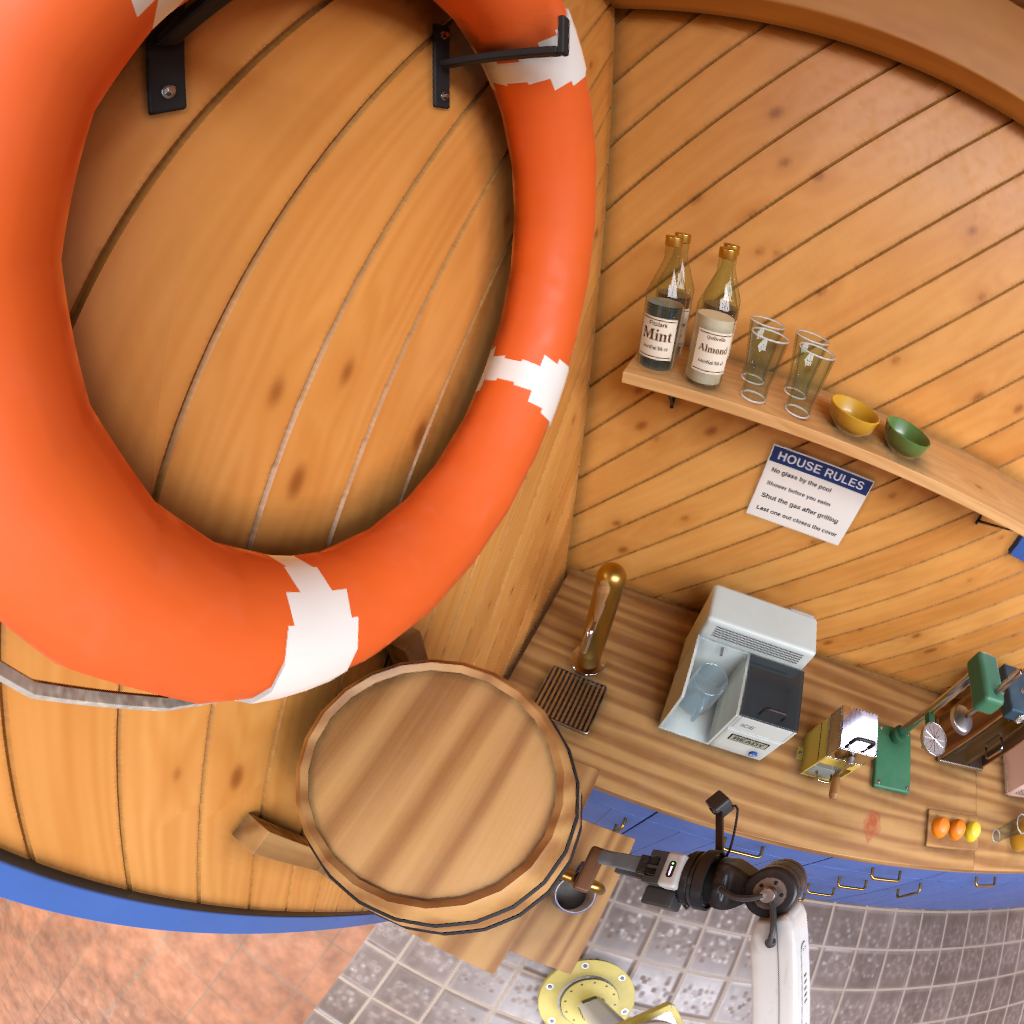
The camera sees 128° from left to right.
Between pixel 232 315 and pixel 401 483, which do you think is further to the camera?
pixel 401 483

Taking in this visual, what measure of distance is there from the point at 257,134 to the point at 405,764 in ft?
1.535

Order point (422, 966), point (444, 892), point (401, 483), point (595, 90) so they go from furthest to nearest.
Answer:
point (422, 966) > point (595, 90) > point (401, 483) > point (444, 892)

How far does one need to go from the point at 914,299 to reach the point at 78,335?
1100mm

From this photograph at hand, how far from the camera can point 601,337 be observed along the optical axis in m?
0.943

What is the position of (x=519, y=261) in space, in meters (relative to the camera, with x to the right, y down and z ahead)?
(0.008, -0.282, 0.461)

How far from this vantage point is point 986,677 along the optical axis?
1.913ft

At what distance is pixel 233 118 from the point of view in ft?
0.524

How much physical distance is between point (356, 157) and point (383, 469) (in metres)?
0.287

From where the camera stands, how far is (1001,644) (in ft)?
2.525

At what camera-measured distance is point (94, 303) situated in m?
0.145

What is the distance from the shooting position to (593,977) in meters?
1.018

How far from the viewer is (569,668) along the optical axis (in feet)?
3.854

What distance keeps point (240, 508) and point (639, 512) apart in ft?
3.443

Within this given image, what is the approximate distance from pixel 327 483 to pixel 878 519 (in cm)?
113.7

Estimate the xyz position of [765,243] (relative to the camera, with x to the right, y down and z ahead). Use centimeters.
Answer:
(47.1, -49.9, 65.5)

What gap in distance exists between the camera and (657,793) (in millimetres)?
905

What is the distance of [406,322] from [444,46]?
279 millimetres

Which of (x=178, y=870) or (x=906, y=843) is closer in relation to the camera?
(x=178, y=870)

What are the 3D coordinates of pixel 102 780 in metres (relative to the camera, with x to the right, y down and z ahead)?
(-0.298, 0.195, 0.194)

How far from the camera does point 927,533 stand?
784mm

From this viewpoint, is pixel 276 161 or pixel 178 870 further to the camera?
pixel 178 870

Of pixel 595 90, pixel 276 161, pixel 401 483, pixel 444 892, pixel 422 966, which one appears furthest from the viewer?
pixel 422 966
